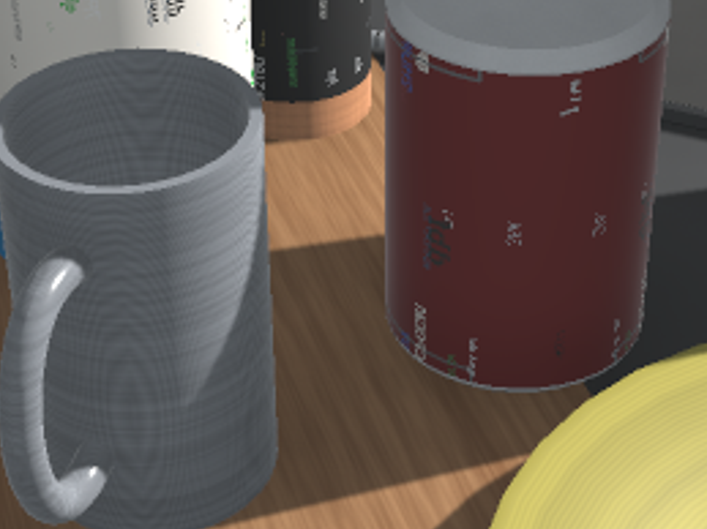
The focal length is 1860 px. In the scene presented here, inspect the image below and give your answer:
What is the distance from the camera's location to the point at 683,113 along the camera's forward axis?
629 mm

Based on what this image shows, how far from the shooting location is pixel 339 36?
24.05 inches

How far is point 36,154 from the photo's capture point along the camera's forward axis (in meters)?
0.466

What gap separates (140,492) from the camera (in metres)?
0.469

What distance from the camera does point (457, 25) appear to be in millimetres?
468

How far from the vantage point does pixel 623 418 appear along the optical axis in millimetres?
486

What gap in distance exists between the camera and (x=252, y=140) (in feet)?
1.419
